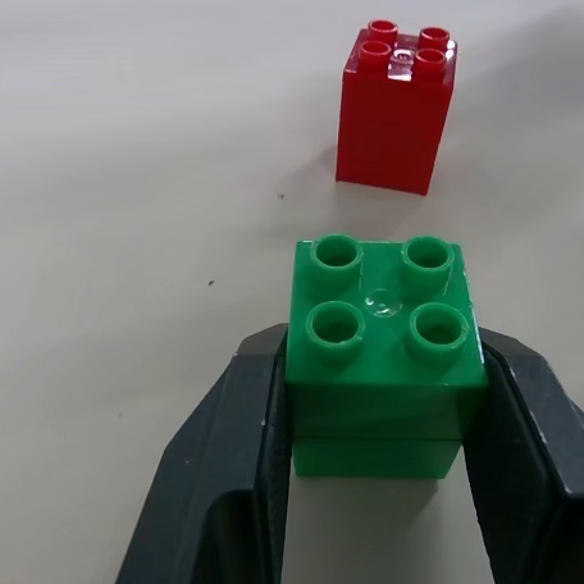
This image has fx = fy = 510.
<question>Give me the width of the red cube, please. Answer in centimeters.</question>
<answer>3.2 cm</answer>
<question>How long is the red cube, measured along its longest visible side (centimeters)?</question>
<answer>4.8 cm</answer>
